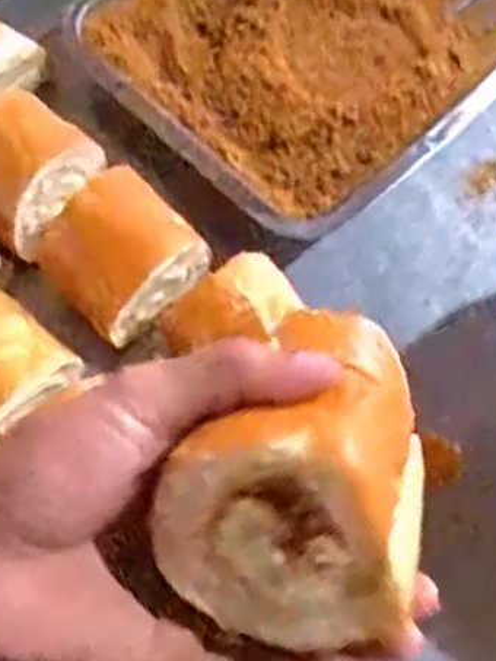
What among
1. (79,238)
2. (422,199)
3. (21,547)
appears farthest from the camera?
(422,199)

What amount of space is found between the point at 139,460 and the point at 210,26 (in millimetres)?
455

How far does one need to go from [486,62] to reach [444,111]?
52 mm

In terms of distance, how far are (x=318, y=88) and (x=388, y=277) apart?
13.7 cm

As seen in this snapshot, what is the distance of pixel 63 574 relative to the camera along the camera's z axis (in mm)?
268

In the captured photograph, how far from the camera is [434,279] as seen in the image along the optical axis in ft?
1.995

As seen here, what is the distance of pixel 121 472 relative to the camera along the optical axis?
0.266 m

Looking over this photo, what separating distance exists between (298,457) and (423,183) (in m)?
0.414

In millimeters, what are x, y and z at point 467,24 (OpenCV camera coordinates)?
(150, -211, 655)

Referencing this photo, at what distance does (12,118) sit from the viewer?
1.866ft

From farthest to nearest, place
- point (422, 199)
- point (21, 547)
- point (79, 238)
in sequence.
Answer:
point (422, 199), point (79, 238), point (21, 547)

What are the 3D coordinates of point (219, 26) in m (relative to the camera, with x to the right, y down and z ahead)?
(-0.020, -0.211, 0.648)

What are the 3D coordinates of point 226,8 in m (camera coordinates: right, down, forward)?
(-0.016, -0.226, 0.654)

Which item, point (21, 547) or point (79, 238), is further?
point (79, 238)

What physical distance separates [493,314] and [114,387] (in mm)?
378

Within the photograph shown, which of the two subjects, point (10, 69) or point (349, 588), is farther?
point (10, 69)

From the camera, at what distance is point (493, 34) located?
64.7cm

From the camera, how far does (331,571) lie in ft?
0.877

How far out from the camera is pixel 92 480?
0.264 meters

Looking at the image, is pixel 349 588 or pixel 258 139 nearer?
pixel 349 588

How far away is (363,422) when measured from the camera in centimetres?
26.6

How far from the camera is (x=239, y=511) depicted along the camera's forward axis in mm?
263

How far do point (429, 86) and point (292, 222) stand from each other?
0.430ft
